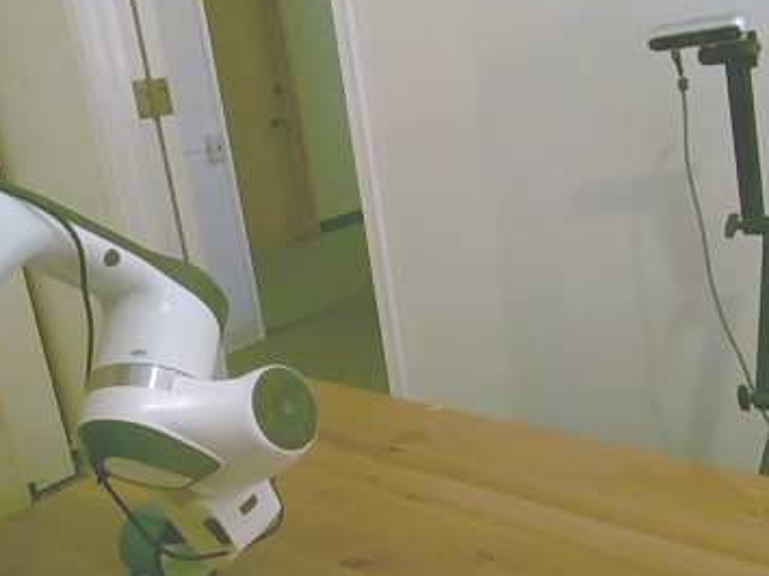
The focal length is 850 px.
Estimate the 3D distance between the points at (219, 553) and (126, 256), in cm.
31.9
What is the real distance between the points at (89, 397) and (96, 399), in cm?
1.1
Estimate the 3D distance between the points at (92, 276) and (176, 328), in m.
0.075
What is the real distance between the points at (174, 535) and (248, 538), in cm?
13.0
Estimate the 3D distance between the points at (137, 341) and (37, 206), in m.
0.130
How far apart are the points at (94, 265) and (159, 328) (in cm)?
7.0
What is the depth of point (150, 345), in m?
0.661
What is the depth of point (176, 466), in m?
0.649
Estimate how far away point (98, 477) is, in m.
0.889
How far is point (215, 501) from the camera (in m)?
0.750
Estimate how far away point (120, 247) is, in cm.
65.5
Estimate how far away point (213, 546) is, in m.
0.814
